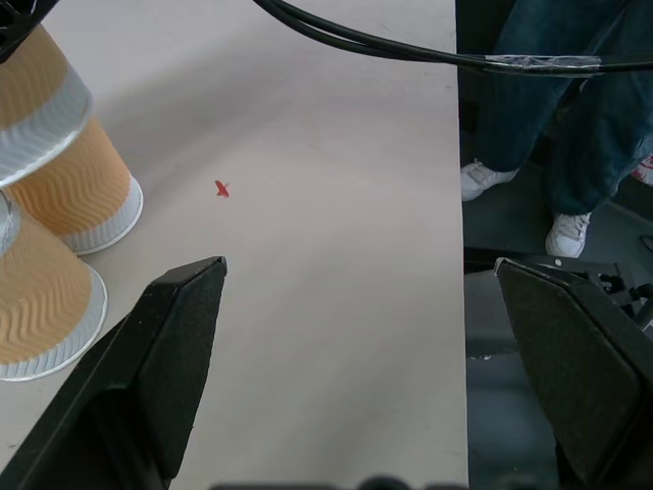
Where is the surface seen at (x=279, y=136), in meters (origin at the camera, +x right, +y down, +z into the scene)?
(-0.037, -0.088, 0.319)

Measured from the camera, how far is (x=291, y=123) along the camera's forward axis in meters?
0.328

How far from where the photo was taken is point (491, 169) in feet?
3.921

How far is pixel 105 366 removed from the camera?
0.199 feet

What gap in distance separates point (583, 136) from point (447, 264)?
2.972ft

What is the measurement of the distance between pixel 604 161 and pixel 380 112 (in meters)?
0.837

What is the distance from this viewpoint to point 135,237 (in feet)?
0.853

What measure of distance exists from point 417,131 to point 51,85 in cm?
26.1

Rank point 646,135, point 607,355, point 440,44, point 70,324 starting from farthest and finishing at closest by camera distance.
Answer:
point 646,135 → point 440,44 → point 70,324 → point 607,355

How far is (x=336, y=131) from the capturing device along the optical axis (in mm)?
329

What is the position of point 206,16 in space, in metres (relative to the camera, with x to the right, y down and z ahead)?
(-0.116, -0.226, 0.392)

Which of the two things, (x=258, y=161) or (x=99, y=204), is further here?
(x=258, y=161)

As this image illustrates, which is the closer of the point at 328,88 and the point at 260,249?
the point at 260,249

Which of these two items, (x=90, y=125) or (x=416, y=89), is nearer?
(x=90, y=125)

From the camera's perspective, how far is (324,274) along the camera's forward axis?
25.9cm

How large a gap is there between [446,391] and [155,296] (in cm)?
19.6

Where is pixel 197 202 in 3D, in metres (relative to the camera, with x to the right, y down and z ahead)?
(-0.088, -0.031, 0.279)

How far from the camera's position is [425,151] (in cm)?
32.8

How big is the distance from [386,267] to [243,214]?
0.103 metres

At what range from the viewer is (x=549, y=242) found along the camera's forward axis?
3.839 ft

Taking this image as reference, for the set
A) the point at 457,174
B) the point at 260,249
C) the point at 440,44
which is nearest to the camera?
the point at 260,249

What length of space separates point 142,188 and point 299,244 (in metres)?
0.118

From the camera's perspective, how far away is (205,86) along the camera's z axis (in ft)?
1.108
